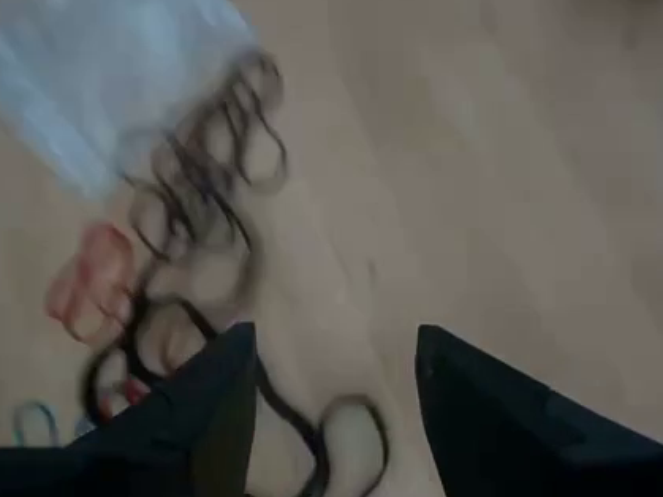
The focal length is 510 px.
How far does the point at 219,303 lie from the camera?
0.300 meters

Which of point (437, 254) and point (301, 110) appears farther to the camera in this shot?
point (301, 110)

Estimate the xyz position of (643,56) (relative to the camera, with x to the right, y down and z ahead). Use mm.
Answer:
(155, -96, 274)

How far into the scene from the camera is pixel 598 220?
0.266m

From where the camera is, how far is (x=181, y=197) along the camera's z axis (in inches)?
12.40

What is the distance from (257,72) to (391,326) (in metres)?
0.175

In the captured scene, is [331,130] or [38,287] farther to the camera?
[38,287]

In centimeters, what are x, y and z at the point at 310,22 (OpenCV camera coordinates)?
(-1.3, -13.7, 31.5)

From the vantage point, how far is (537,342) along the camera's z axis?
26.3 cm

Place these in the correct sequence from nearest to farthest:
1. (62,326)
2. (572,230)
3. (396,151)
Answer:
(572,230)
(396,151)
(62,326)

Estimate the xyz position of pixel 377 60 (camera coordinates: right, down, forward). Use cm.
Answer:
(2.5, -10.8, 30.3)

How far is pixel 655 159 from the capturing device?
0.265m

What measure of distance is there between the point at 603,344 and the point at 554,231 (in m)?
0.059

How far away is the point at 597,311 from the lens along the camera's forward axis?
260mm

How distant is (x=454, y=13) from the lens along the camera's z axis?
298mm

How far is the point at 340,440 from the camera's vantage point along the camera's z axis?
0.895ft

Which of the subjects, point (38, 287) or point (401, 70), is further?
point (38, 287)

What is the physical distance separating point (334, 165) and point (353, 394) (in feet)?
0.422

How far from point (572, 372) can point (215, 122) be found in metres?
0.242

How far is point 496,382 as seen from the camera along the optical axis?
7.8cm

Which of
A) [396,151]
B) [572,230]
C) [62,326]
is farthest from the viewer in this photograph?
[62,326]

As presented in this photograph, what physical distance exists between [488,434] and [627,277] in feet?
0.722

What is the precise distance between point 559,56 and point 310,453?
0.815 ft
